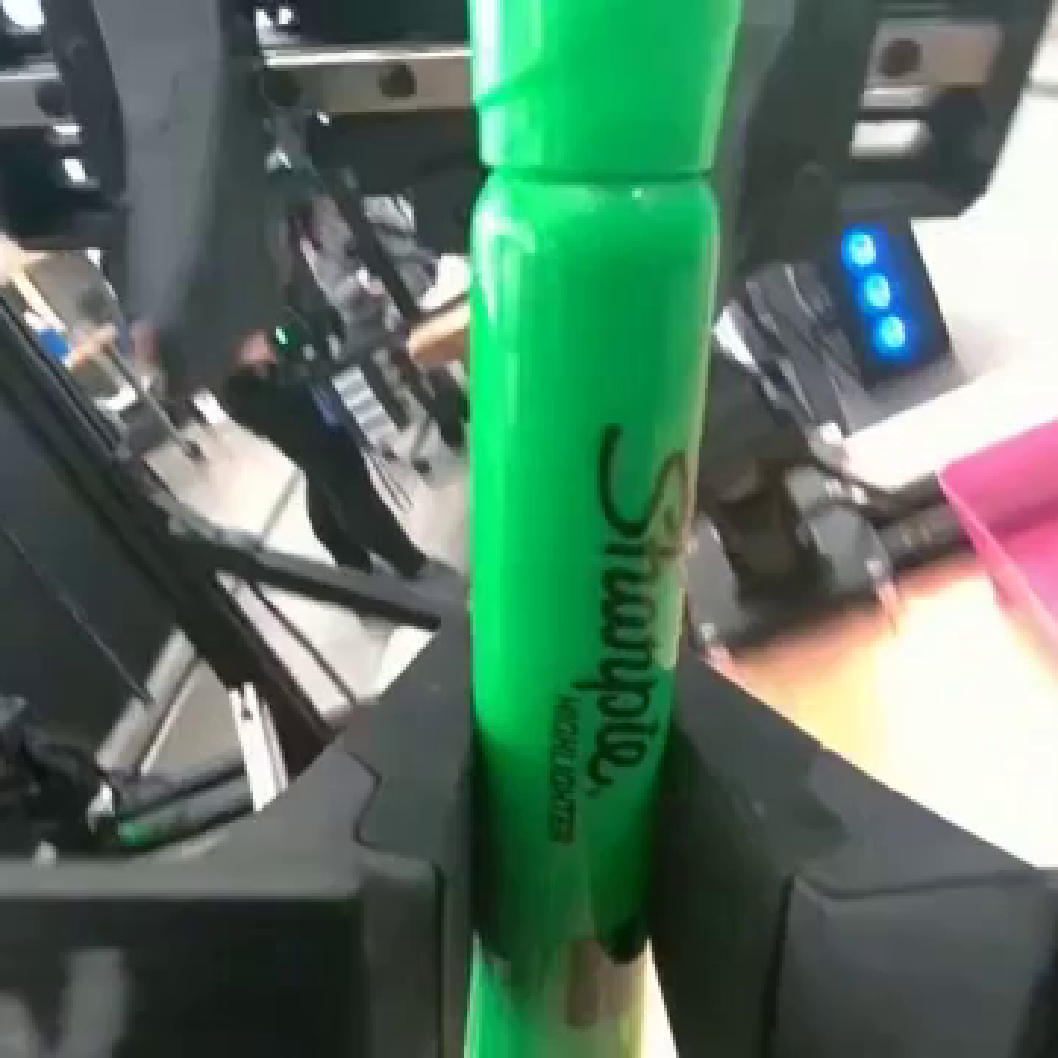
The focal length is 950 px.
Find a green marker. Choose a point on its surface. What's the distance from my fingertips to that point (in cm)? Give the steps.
Where the fingertips would meet: pixel (548, 690), depth ≈ 10.9 cm
Green marker: pixel (598, 504), depth ≈ 6.7 cm
Forward = object depth − fingertip depth = 6.7 − 10.9 = -4.2 cm
Right of the fingertips ≈ 0.0 cm
Down from the fingertips ≈ -2.0 cm
Total distance = √(forward² + right² + down²) = √((-4.2)² + 0.0² + (-2.0)²) = 4.7 cm
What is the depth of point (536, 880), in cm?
8.0
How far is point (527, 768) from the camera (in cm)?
7.6
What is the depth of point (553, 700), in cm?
7.4
